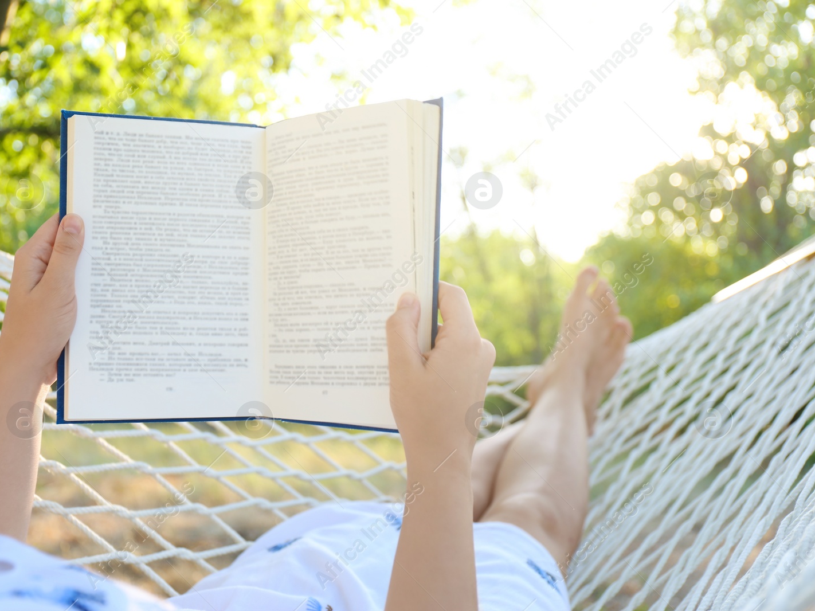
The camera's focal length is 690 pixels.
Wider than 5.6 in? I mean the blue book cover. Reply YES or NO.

YES

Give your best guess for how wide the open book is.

~10.0 in

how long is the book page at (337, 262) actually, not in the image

~8.1 in

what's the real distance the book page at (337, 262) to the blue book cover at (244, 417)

~4.9 in

